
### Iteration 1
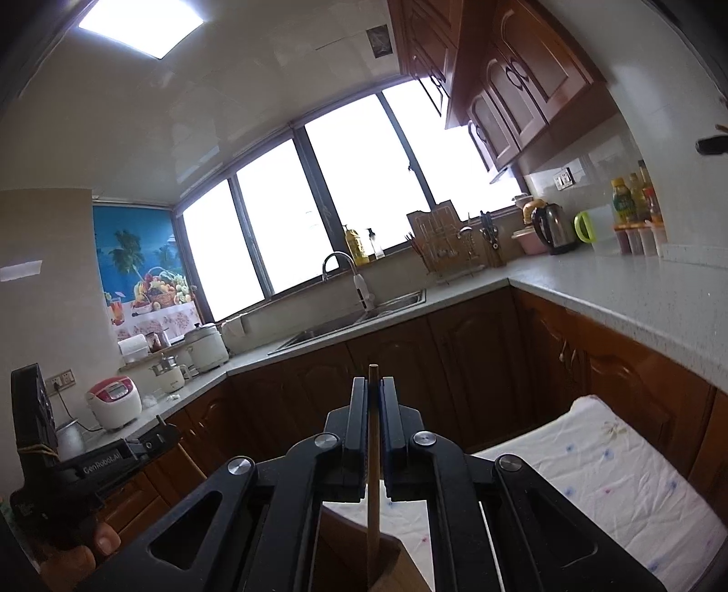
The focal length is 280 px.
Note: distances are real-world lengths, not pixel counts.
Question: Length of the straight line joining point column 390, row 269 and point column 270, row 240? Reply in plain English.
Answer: Approximately 81 centimetres.

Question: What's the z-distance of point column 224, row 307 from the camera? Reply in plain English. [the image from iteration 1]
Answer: About 184 centimetres from the camera.

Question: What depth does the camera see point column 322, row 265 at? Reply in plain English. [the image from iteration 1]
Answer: Roughly 150 centimetres from the viewpoint.


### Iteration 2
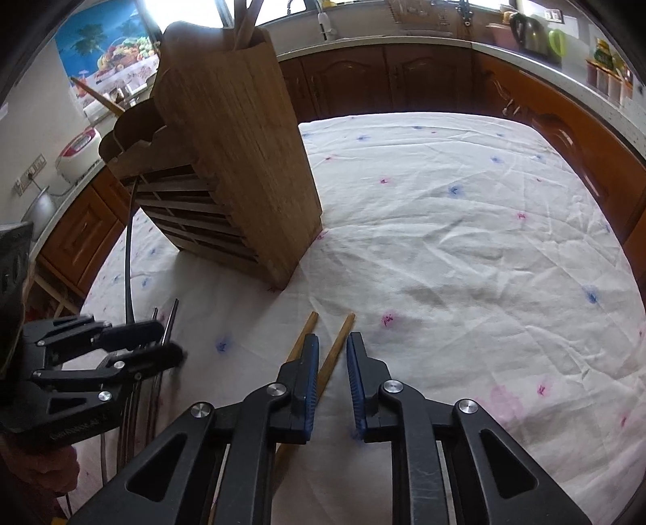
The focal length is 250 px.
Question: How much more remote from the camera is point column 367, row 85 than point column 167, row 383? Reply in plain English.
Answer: Around 60 centimetres, I think.


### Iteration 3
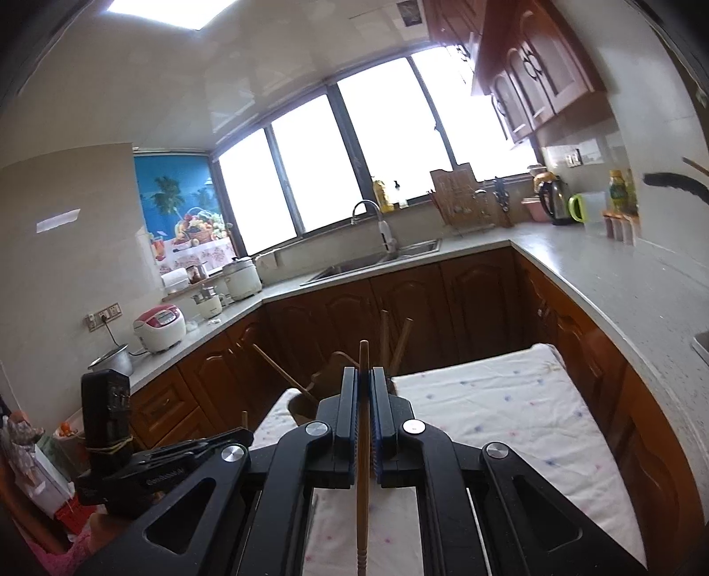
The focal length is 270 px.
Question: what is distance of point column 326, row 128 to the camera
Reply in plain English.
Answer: It's roughly 159 centimetres from the lens.

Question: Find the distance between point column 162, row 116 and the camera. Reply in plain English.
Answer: It's about 106 centimetres away.

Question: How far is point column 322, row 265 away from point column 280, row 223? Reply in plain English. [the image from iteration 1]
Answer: It's about 46 centimetres.

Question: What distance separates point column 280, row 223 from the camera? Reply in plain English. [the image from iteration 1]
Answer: 166 centimetres from the camera.

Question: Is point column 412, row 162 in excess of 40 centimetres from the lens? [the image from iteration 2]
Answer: No

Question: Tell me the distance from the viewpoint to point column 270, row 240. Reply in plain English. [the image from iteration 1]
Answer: Approximately 169 centimetres.

